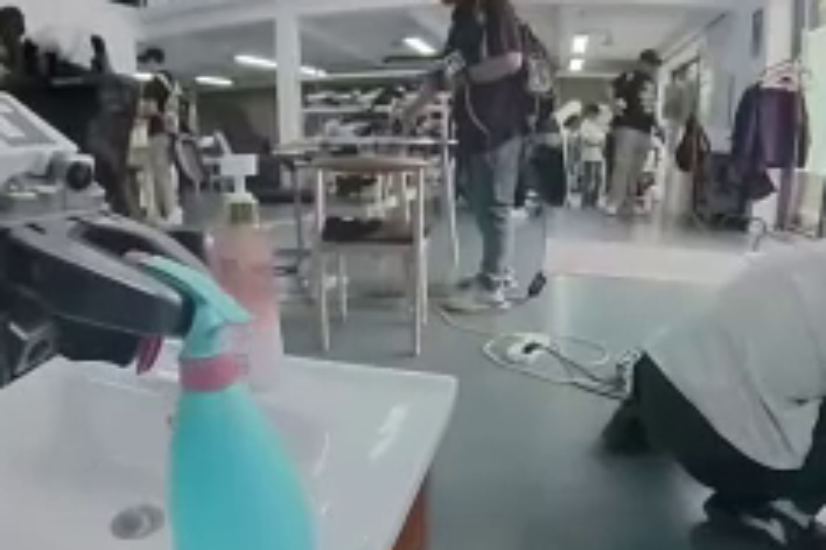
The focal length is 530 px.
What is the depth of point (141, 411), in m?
0.56
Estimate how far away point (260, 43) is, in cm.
691.9
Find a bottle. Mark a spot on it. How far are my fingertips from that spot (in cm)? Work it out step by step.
Where the fingertips would meet: pixel (365, 544), depth ~ 10.7 cm
Bottle: pixel (236, 253), depth ~ 55.3 cm
Forward = object depth - fingertip depth = 55.3 - 10.7 = 44.6 cm
Right of the fingertips ~ -16.7 cm
Down from the fingertips ~ -9.8 cm
Straight-line distance = sqrt(forward**2 + right**2 + down**2) = sqrt(44.6**2 + (-16.7)**2 + (-9.8)**2) = 48.6 cm
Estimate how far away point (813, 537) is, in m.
0.87
